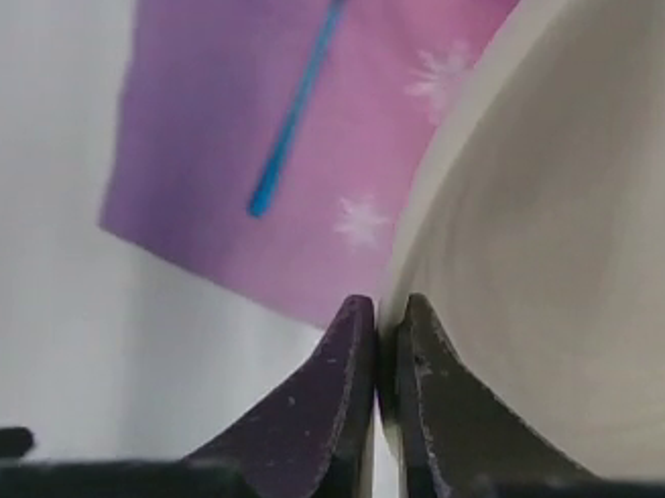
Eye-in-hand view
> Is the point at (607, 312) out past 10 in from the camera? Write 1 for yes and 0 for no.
0
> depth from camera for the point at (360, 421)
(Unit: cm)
8.9 cm
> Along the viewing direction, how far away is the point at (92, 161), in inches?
21.1 in
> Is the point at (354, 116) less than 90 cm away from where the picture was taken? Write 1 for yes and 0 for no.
1
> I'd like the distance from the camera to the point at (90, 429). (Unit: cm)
57.8 cm
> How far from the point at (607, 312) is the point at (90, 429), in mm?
474 mm
